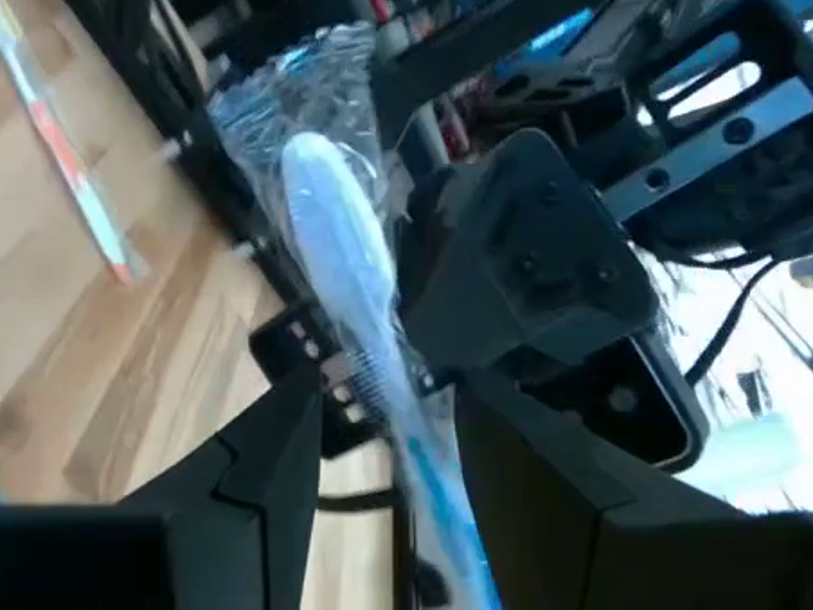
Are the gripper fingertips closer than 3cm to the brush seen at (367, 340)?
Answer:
yes
